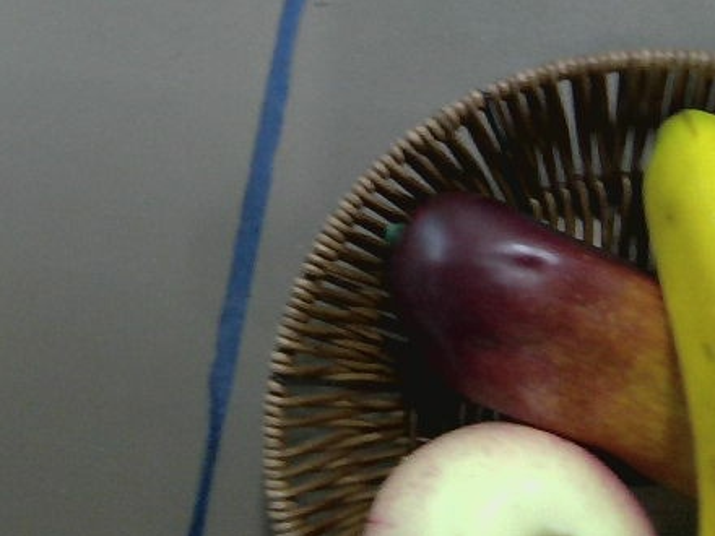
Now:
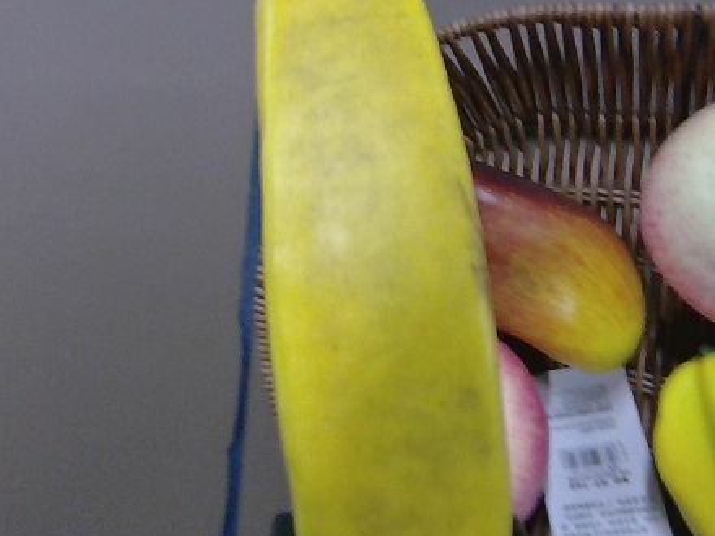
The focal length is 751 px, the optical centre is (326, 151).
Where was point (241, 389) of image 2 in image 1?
[205, 480]
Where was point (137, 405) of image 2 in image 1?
[55, 493]
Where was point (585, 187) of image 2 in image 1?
moved
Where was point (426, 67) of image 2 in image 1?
moved
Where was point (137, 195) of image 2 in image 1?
[85, 217]
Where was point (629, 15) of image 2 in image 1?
out of view
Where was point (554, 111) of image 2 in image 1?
moved
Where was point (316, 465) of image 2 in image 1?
moved
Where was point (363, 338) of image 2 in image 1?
out of view
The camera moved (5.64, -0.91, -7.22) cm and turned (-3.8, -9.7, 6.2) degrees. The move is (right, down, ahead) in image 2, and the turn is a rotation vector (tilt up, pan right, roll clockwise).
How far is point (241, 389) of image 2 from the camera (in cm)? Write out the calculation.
In image 1: (205, 480)
Lens distortion: small
Corrected for the turn = (205, 480) rotated by (3.8, 9.7, -6.2) degrees = (367, 424)
Parallax in x = 367 - 241 = 126 px
Pixels from centre = 367 - 326 = 41 px
Depth = (focal length × move right - pixels from centre × move ahead) / parallax = (751 × 5.64 - 41 × (-7.22)) / 126 = (4235.64 - (-296.02)) / 126 = 4531.66 / 126 = 36.0 cm
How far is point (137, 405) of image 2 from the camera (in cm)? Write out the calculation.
In image 1: (55, 493)
Lens distortion: small
Corrected for the turn = (55, 493) rotated by (3.8, 9.7, -6.2) degrees = (229, 441)
Parallax in x = 229 - 137 = 92 px
Pixels from centre = 229 - 326 = -97 px
Depth = (focal length × move right - pixels from centre × move ahead) / parallax = (751 × 5.64 - (-97) × (-7.22)) / 92 = (4235.64 - 700.34) / 92 = 3535.3 / 92 = 38.4 cm
